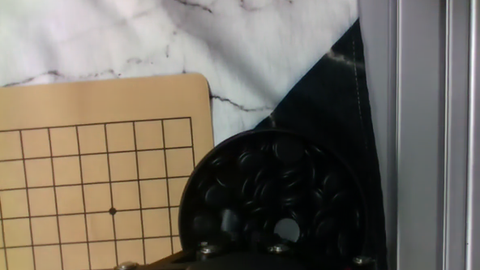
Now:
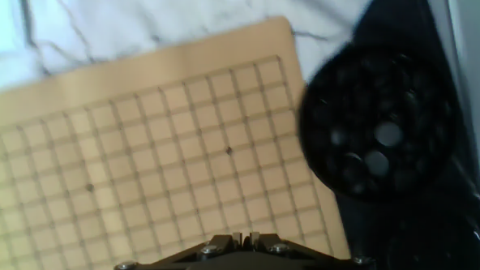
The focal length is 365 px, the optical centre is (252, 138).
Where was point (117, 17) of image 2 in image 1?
[15, 40]
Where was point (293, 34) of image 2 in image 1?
[211, 96]
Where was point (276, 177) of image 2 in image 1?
[161, 248]
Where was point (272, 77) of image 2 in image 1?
[178, 137]
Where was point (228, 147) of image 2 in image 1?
[112, 208]
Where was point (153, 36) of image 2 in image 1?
[52, 71]
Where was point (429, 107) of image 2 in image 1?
[334, 212]
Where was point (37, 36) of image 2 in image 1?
out of view
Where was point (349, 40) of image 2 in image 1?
[270, 116]
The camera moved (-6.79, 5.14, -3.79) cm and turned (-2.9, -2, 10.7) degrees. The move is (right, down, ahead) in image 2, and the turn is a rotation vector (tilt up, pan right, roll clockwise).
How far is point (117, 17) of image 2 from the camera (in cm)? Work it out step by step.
In image 1: (15, 40)
Lens distortion: small
With the camera's turn undone = (15, 40) rotated by (2.9, 2, -10.7) degrees = (15, 67)
Shift in x = 15 - 117 = -102 px
Pixels from centre = 15 - 252 = -237 px
Depth = (focal length × move right - pixels from centre × move ahead) / shift = (365 × (-6.79) - (-237) × (-3.79)) / (-102) = (-2478.35 - 898.23) / (-102) = -3376.58 / (-102) = 33.1 cm
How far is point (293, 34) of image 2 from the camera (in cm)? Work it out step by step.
In image 1: (211, 96)
Lens distortion: small
With the camera's turn undone = (211, 96) rotated by (2.9, 2, -10.7) degrees = (215, 85)
Shift in x = 215 - 293 = -78 px
Pixels from centre = 215 - 252 = -37 px
Depth = (focal length × move right - pixels from centre × move ahead) / shift = (365 × (-6.79) - (-37) × (-3.79)) / (-78) = (-2478.35 - 140.23) / (-78) = -2618.58 / (-78) = 33.6 cm
